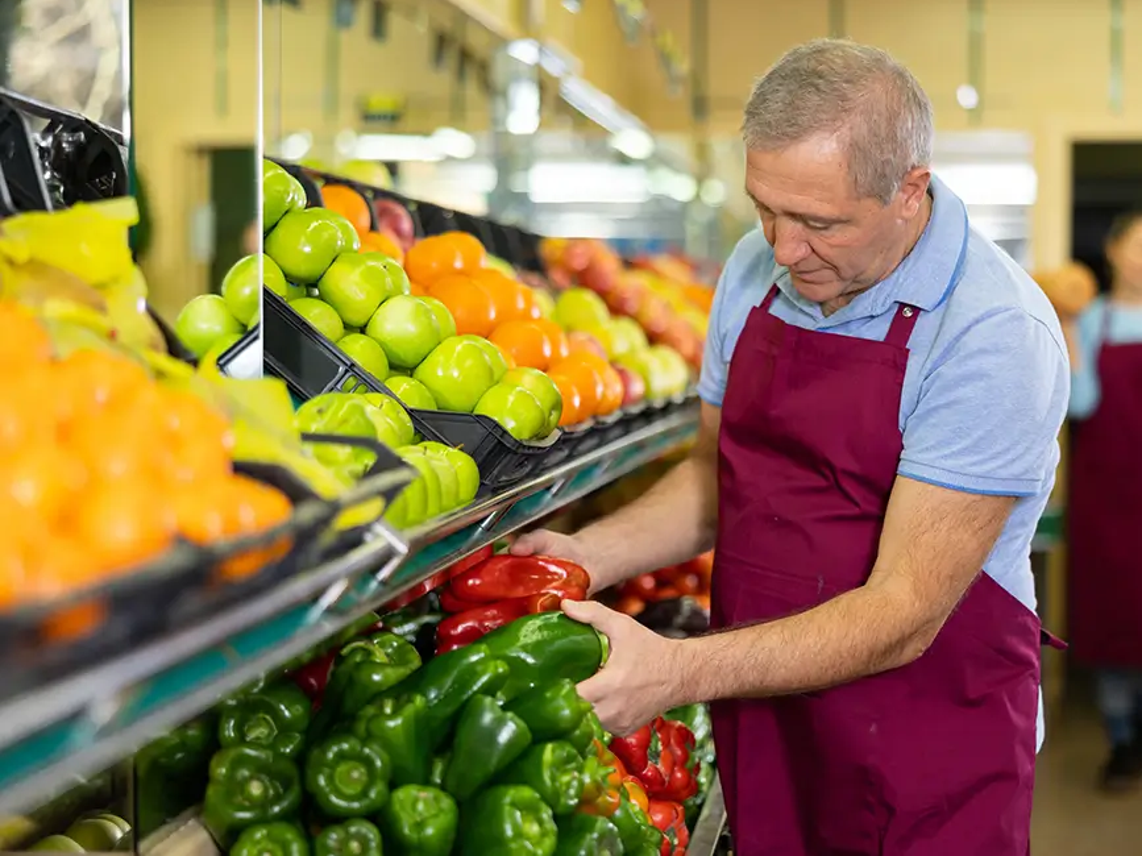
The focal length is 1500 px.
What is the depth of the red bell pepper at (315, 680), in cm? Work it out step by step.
Endpoints: (294, 682), (337, 651)
Actual span ~ 6.1 cm
Span in pixels = sqrt((337 - 294)**2 + (682 - 651)**2) = 53 px
Distance = focal length * actual span / span in pixels = 1500 * 6.1 / 53 = 172.6 cm
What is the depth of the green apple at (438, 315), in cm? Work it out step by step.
Endpoints: (428, 295), (450, 337)
Actual span ~ 6.2 cm
Span in pixels = sqrt((450 - 428)**2 + (337 - 295)**2) = 47 px
Distance = focal length * actual span / span in pixels = 1500 * 6.2 / 47 = 197.9 cm
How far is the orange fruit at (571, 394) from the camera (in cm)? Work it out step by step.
Endpoints: (553, 370), (566, 426)
Actual span ~ 8.6 cm
Span in pixels = sqrt((566 - 553)**2 + (426 - 370)**2) = 57 px
Distance = focal length * actual span / span in pixels = 1500 * 8.6 / 57 = 226.3 cm
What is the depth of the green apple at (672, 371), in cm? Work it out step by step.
Endpoints: (661, 344), (682, 395)
Actual span ~ 12.0 cm
Span in pixels = sqrt((682 - 661)**2 + (395 - 344)**2) = 55 px
Distance = focal length * actual span / span in pixels = 1500 * 12.0 / 55 = 327.3 cm
